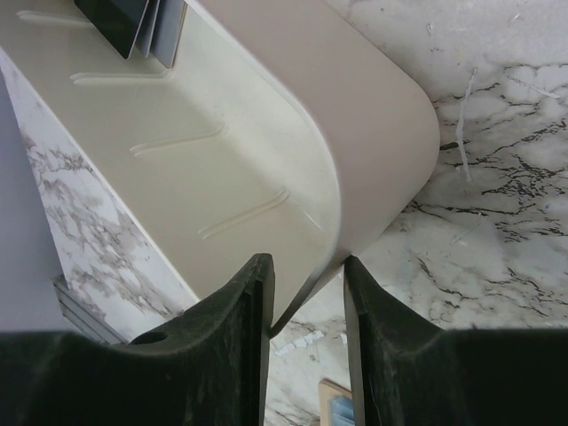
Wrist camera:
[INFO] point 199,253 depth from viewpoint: 18 cm
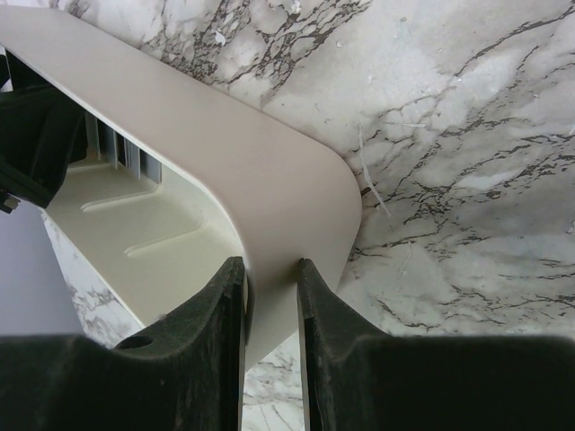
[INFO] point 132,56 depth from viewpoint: 24 cm
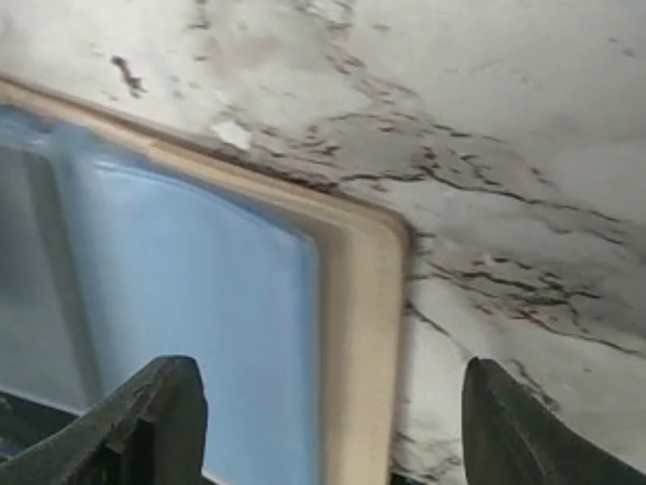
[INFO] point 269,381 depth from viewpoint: 20 cm
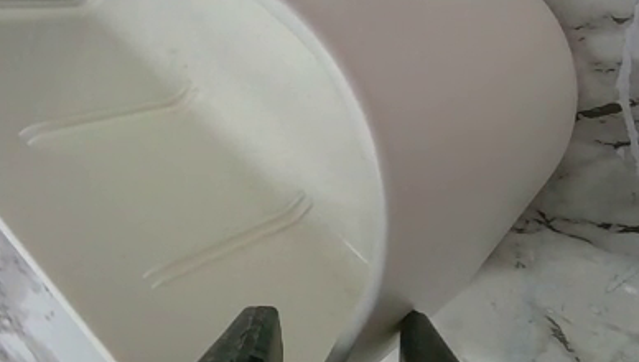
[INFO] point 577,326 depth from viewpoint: 17 cm
